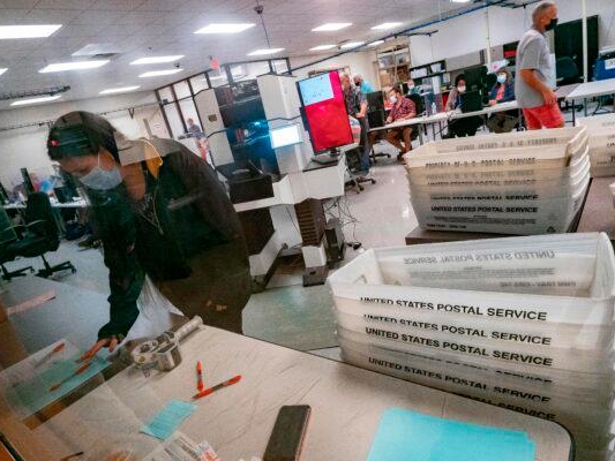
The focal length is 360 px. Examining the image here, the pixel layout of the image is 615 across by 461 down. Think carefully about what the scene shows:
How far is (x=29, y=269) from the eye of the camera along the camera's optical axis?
0.65m

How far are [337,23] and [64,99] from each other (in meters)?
9.22

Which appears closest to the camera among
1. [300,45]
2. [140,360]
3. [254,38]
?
[140,360]

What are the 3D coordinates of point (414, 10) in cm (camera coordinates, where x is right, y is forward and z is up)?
(285, 947, 583)

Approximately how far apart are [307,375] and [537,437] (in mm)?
396

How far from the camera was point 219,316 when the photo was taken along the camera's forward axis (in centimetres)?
156

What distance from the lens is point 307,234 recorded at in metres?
2.94

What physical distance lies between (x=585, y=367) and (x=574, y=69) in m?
7.76

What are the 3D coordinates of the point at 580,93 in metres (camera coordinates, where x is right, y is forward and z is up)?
(2.77, 3.57, 1.38)

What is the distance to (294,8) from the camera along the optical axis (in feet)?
20.4

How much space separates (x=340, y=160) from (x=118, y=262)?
221 cm

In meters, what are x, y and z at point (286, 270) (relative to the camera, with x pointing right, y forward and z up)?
(-0.19, 3.30, -0.37)

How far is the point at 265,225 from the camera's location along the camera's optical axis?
130 inches

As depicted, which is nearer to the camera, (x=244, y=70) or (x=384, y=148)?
(x=384, y=148)

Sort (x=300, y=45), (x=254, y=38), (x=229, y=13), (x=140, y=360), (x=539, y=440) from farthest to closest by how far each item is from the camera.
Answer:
1. (x=300, y=45)
2. (x=254, y=38)
3. (x=229, y=13)
4. (x=140, y=360)
5. (x=539, y=440)

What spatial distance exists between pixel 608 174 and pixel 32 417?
5.57ft

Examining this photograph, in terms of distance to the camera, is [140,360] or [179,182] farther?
[179,182]

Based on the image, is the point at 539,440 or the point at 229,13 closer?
the point at 539,440

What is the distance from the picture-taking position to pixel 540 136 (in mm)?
1030

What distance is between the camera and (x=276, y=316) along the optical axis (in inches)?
101

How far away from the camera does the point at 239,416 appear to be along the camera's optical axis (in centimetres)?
66

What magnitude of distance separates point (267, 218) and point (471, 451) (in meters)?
2.95

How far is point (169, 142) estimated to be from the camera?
1293 mm
